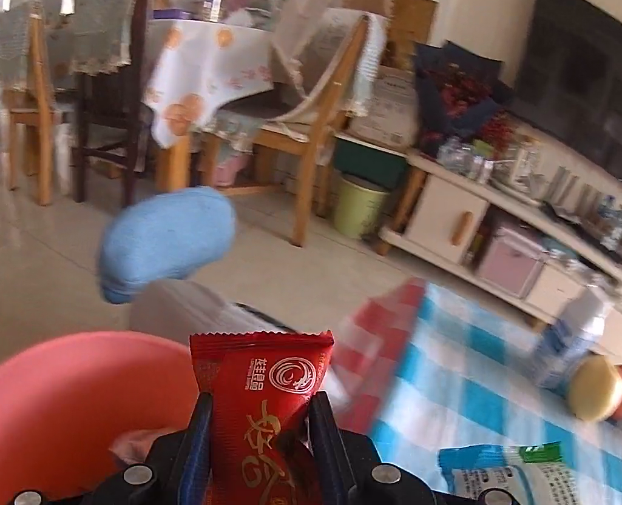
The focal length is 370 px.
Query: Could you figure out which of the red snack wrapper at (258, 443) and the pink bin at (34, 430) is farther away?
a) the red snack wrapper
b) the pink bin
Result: b
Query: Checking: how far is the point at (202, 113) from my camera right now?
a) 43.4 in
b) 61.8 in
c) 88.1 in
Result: a
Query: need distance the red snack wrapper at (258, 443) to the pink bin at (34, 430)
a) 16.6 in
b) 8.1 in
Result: b
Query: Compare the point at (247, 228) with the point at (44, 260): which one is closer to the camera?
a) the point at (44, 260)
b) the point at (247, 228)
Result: a
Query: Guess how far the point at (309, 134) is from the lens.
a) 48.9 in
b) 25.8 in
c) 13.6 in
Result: a
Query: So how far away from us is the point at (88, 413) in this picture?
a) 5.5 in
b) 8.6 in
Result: b
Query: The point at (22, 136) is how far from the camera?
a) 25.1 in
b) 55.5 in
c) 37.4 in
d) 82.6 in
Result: b
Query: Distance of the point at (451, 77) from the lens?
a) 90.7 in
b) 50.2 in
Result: b
